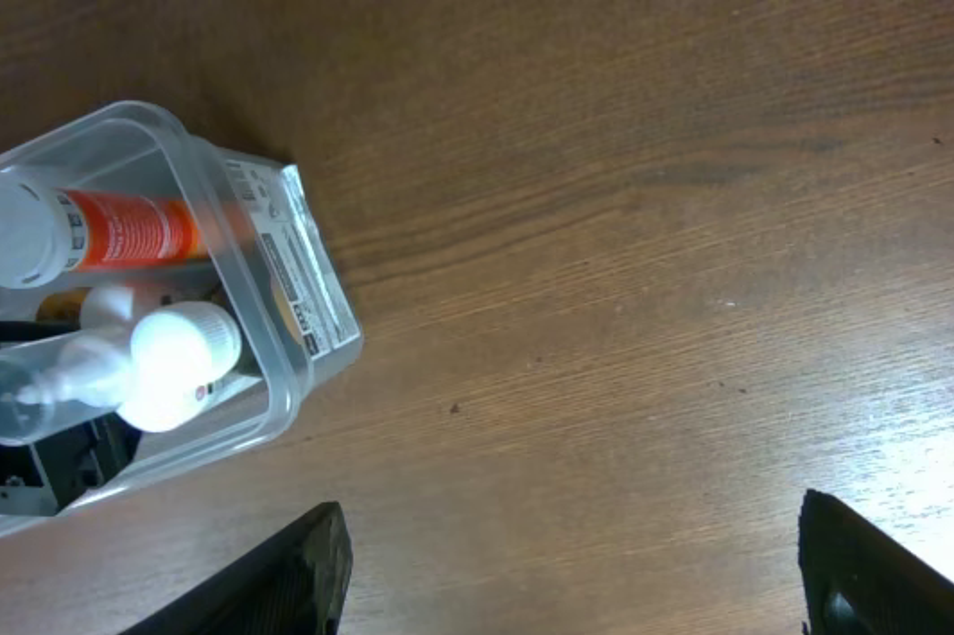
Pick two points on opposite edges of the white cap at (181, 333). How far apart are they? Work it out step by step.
True size ≈ 2.9 cm
Opposite edges: (170, 306), (202, 382)
Size in pixels = √((202 - 170)² + (382 - 306)²) = 82 px
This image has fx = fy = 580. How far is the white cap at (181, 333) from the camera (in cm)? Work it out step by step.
Depth = focal length × true size / size in pixels = 580 × 2.9 / 82 = 20.5 cm
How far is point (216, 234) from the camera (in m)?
0.213
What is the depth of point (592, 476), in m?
0.317
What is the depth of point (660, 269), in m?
0.294
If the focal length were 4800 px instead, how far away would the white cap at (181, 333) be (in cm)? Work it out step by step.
Depth = focal length × true size / size in pixels = 4800 × 2.9 / 82 = 169.8 cm
